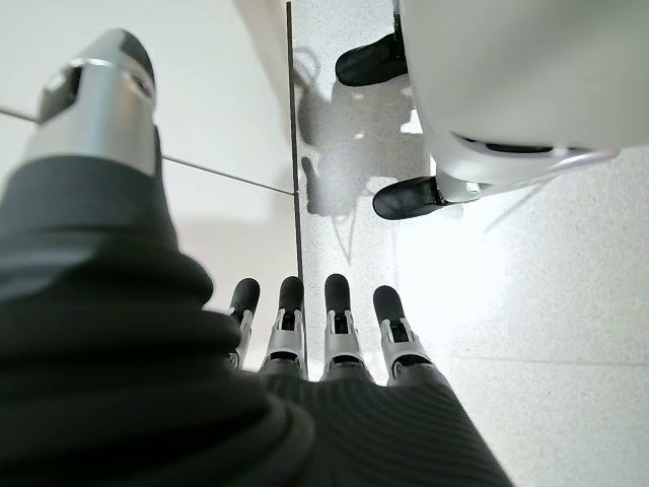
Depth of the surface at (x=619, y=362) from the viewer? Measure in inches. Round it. Close to 20 in.
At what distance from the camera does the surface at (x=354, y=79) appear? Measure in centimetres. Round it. Looks like 58 cm.
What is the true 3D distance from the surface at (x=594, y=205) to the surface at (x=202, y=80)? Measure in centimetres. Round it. That's roughly 61 cm.
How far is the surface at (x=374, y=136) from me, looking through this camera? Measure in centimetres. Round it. Around 58 cm.
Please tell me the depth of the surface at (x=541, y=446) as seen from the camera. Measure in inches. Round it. Its depth is about 21 in.
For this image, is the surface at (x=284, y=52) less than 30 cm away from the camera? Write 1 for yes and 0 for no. 0
